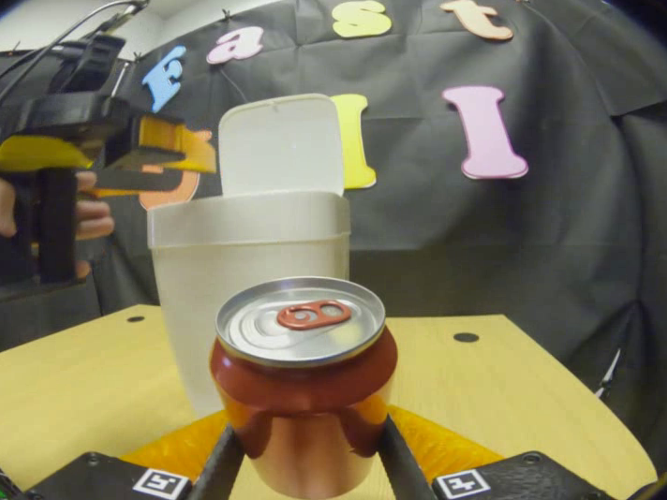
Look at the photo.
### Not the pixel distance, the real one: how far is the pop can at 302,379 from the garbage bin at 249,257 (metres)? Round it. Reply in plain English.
Between the pop can at 302,379 and the garbage bin at 249,257, the distance is 0.19m.

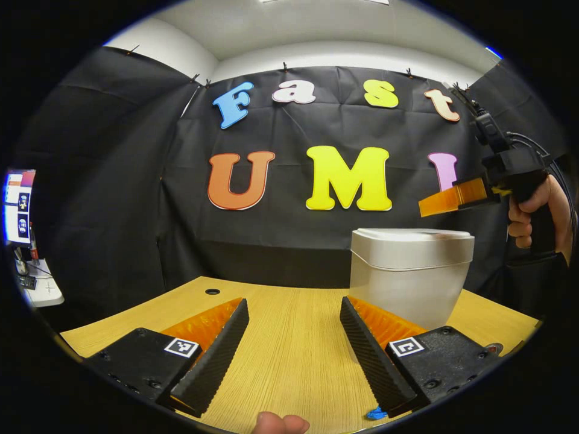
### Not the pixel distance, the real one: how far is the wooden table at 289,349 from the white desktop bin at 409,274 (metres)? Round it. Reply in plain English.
Between the wooden table at 289,349 and the white desktop bin at 409,274, the distance is 0.28m.

